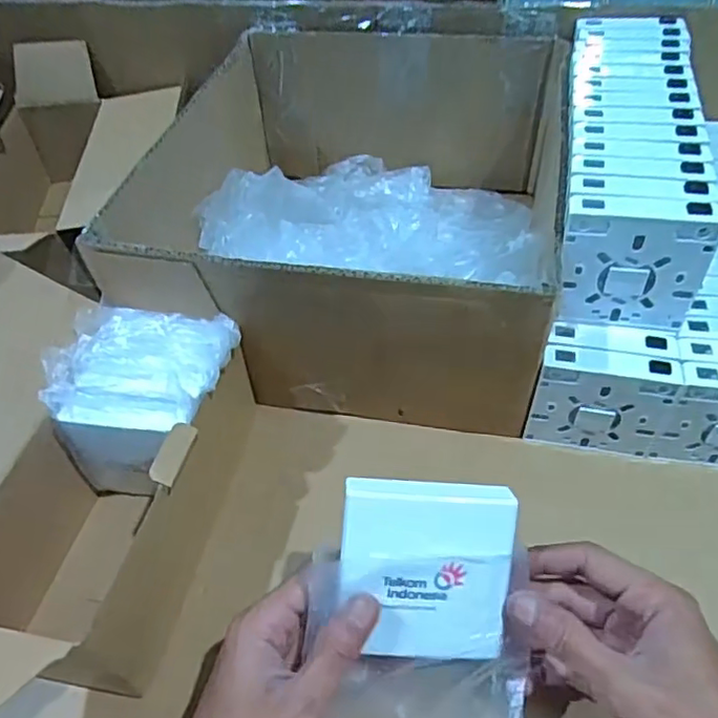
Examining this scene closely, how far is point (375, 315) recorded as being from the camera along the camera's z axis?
39.4cm

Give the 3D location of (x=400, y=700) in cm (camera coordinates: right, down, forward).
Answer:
(2.2, 18.1, 32.9)

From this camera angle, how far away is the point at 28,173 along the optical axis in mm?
664

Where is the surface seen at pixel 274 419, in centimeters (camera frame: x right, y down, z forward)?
(-6.7, 4.8, 48.9)

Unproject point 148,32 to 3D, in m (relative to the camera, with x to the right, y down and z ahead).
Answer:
(-0.215, -0.334, 0.633)

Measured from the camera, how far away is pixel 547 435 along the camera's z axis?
455 mm

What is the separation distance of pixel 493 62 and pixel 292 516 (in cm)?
44.3

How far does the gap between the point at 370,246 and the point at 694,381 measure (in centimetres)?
24.6

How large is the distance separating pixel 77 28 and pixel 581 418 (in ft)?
1.99

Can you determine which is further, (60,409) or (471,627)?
(60,409)

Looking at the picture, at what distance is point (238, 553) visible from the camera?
16.39 inches

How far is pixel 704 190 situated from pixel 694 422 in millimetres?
151

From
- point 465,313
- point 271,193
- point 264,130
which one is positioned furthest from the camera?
point 264,130

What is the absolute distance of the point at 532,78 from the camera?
0.57m

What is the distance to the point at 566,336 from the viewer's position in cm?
41.8

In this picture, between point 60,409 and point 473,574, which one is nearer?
point 473,574

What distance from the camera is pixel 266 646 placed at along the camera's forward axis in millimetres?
303

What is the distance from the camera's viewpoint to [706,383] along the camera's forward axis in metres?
0.39

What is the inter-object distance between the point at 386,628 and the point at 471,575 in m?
0.05

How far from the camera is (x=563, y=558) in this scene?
1.071 ft

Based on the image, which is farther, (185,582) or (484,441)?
(484,441)

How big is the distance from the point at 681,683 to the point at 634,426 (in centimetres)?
19.1

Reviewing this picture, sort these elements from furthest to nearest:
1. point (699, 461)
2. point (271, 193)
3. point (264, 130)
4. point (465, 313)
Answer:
1. point (264, 130)
2. point (271, 193)
3. point (699, 461)
4. point (465, 313)
